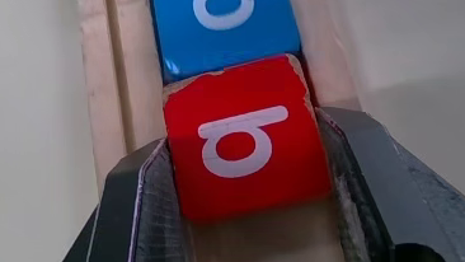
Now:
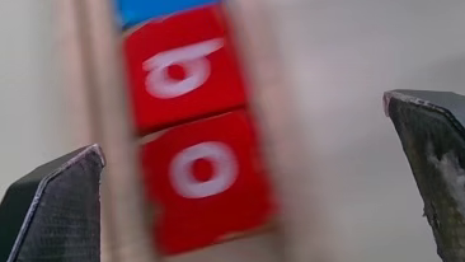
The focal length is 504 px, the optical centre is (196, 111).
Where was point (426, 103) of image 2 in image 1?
on the gripper
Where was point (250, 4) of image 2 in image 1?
[319, 45]
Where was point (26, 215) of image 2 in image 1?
on the gripper
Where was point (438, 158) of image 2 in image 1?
on the gripper
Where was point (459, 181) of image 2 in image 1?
on the gripper
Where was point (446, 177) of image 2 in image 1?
on the gripper
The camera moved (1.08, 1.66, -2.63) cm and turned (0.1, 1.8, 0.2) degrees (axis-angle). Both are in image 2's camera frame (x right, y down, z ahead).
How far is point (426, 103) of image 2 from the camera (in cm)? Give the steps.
Match in image 1: it moves with the camera, so can't triangulate
Depth by eye ≈ 8.6 cm
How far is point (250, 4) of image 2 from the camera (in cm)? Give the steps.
Match in image 1: (319, 45)
Lens distortion: small
Without the rotation = (319, 45) rotated by (-0.1, -1.8, -0.2) degrees = (302, 46)
Disparity in x = 302 − 250 = 52 px
Pixels from centre = 302 − 196 = 106 px
Depth = (focal length × move right − pixels from centre × move ahead) / disparity = (504 × 1.08 − 106 × (-2.63)) / 52 = (544.32 − (-278.78)) / 52 = 823.1 / 52 = 15.8 cm
